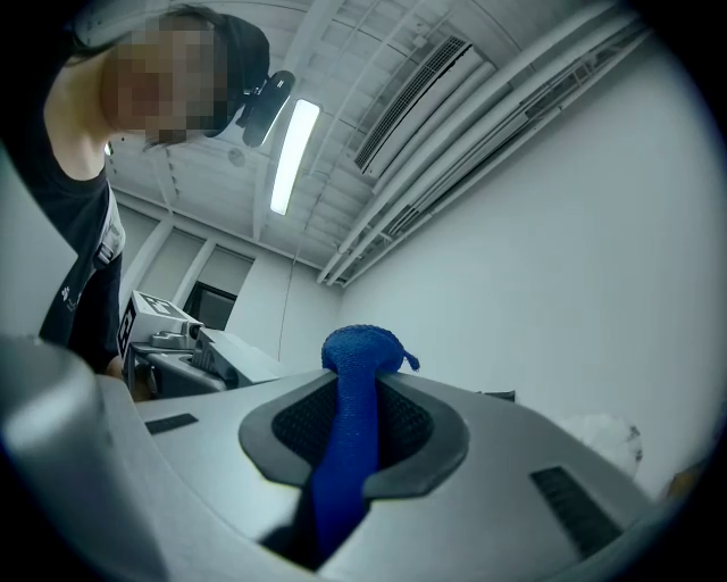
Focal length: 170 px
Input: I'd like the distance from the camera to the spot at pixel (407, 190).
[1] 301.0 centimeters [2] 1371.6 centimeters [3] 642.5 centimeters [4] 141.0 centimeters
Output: 4
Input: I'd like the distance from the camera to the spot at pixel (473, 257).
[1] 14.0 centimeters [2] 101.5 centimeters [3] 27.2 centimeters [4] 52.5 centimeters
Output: 2
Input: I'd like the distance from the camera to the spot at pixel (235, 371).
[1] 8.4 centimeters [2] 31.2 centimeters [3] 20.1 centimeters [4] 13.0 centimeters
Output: 1
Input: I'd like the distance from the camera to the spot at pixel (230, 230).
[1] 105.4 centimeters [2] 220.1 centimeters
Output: 2
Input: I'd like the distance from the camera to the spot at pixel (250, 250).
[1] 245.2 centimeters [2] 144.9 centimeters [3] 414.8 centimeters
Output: 1
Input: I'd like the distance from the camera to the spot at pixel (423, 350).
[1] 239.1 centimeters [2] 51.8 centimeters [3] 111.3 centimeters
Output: 3
